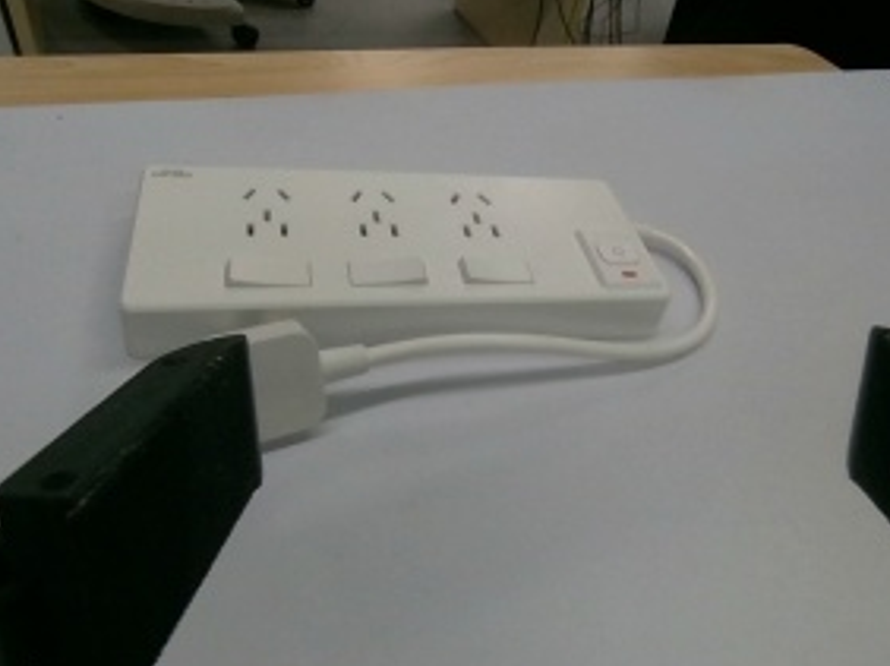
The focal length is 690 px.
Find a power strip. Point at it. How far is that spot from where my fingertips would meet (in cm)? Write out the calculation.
Where the fingertips would meet: at (541, 367), depth ≈ 11.4 cm
Power strip: at (383, 257), depth ≈ 27.1 cm
Ahead = object depth - fingertip depth = 27.1 - 11.4 = 15.7 cm
Right of the fingertips ≈ -4.9 cm
Down from the fingertips ≈ -3.3 cm
Total distance = √(ahead² + right² + down²) = √(15.7² + (-4.9)² + (-3.3)²) = 16.8 cm
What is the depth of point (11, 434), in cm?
21.6
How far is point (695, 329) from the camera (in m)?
0.307
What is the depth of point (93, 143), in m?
0.326
